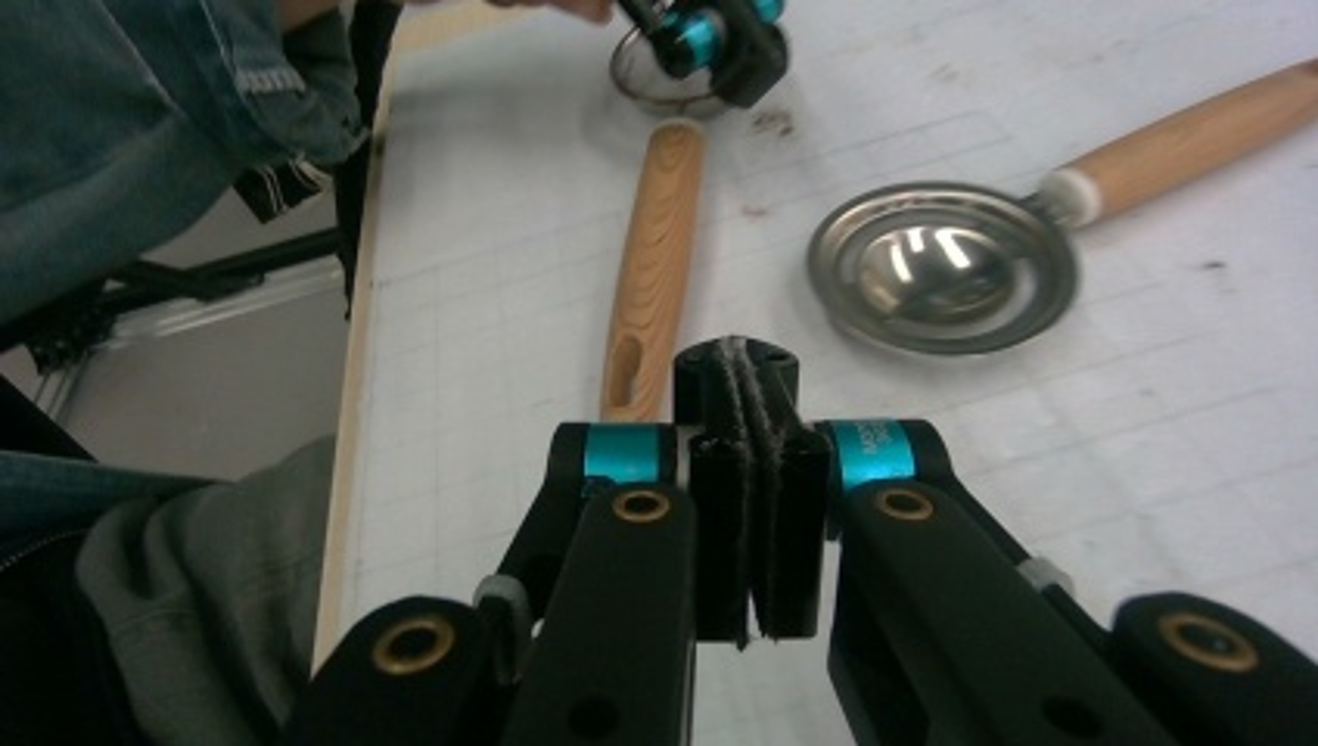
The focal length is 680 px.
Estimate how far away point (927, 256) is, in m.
0.199
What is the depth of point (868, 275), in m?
0.199
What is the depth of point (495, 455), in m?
0.198
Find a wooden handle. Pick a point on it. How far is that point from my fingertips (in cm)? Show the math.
Where the fingertips would meet: pixel (712, 411), depth ≈ 11.2 cm
Wooden handle: pixel (648, 296), depth ≈ 19.9 cm
Forward = object depth − fingertip depth = 19.9 − 11.2 = 8.7 cm
Right of the fingertips ≈ -1.2 cm
Down from the fingertips ≈ -2.8 cm
Straight-line distance = √(forward² + right² + down²) = √(8.7² + (-1.2)² + (-2.8)²) = 9.2 cm
